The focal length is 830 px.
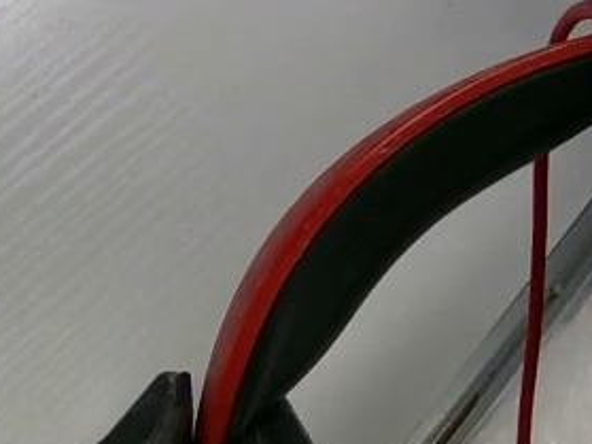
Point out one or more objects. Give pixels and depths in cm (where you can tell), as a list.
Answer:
- black-lined red headband (416, 162): 12.4 cm
- thin red cable (535, 332)

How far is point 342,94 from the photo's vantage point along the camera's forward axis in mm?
337

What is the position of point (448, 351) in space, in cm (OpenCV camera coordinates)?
(6.3, 5.4, 34.4)

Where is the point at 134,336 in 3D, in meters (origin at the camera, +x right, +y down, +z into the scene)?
(-0.055, 0.039, 0.280)

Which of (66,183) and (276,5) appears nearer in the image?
(66,183)

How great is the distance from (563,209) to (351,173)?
29.1 centimetres

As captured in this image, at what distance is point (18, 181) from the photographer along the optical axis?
26.9 cm

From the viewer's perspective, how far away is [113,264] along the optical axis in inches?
11.02

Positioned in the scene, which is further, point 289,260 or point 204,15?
point 204,15

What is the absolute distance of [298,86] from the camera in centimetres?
32.7

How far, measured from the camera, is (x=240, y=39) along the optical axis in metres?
0.318

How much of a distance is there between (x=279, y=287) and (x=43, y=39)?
0.641ft

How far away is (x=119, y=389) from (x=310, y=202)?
0.574 ft

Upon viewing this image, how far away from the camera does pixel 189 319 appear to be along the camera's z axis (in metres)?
0.291

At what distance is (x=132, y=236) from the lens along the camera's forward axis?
0.935ft

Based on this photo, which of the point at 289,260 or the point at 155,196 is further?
the point at 155,196

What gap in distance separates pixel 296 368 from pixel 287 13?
0.762ft

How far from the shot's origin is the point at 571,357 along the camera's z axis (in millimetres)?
375
